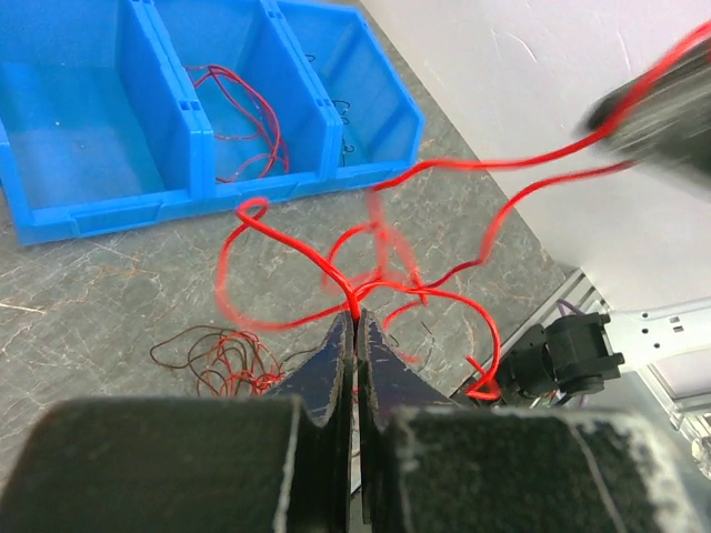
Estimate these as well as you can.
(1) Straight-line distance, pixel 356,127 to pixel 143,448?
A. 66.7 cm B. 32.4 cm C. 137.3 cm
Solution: A.
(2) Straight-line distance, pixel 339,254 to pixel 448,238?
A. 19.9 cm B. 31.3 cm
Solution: A.
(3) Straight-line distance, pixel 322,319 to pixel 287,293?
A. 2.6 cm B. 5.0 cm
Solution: B.
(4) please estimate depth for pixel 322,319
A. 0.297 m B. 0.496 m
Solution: B.
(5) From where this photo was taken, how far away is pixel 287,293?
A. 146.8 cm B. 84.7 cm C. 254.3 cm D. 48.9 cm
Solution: D.
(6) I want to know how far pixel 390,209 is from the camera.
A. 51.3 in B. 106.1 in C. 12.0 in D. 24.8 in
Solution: D.
